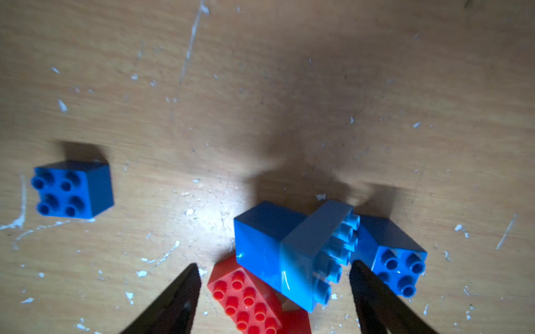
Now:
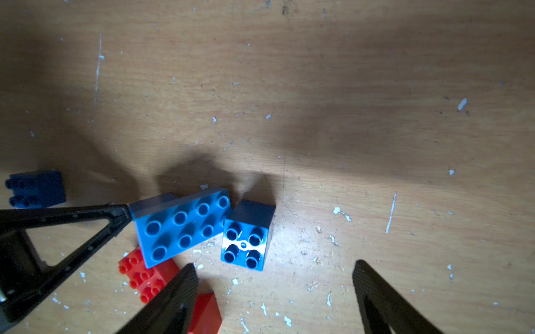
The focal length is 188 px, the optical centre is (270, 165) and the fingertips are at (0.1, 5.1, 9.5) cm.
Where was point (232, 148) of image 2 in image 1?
[365, 155]
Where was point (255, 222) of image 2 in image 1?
[413, 247]
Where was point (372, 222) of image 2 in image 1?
[487, 239]
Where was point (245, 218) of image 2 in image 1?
[402, 244]
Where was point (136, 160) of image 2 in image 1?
[235, 159]
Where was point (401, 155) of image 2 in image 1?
[532, 178]
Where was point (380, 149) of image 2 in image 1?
[516, 171]
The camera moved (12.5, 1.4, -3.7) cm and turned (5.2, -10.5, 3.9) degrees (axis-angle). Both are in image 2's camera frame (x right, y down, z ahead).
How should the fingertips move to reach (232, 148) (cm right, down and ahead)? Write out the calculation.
Same point in image 1: (365, 155)
Lens distortion: small
Corrected for the turn = (365, 155) rotated by (-5.2, 10.5, -3.9) degrees = (412, 163)
Parallax in x = 412 − 232 = 180 px
Pixels from centre = 412 − 270 = 142 px
Depth = (focal length × move right − pixels from centre × move ahead) ÷ parallax = (188 × 12.5 − 142 × (-3.7)) ÷ 180 = (2350 − (-525.4)) ÷ 180 = 2875.4 ÷ 180 = 16.0 cm
Right of the camera = (x − centre x) × depth ÷ focal length = (232 − 270) × 16.0 ÷ 188 = -3.2 cm
Down from the camera = (y − centre y) × depth ÷ focal length = (148 − 165) × 16.0 ÷ 188 = -1.4 cm
Offset = (right, down, depth) − fingertips = (-3.2, -1.4, 16.0) − (0.1, 5.1, 9.5) = (-3.3, -6.5, 6.5) cm
Between the fingers? no
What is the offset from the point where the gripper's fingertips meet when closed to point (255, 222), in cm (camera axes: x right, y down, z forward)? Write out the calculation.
Same point in image 1: (413, 247)
Lens distortion: small
Corrected for the turn = (413, 247) rotated by (-5.2, 10.5, -3.9) degrees = (495, 273)
Parallax in x = 495 − 255 = 240 px
Pixels from centre = 495 − 270 = 225 px
Depth = (focal length × move right − pixels from centre × move ahead) ÷ parallax = (188 × 12.5 − 225 × (-3.7)) ÷ 240 = (2350 − (-832.5)) ÷ 240 = 3182.5 ÷ 240 = 13.3 cm
Right of the camera ≈ -1.1 cm
Down from the camera ≈ 3.7 cm
Offset = (right, down, depth) − fingertips = (-1.1, 3.7, 13.3) − (0.1, 5.1, 9.5) = (-1.2, -1.4, 3.8) cm
Between the fingers? no
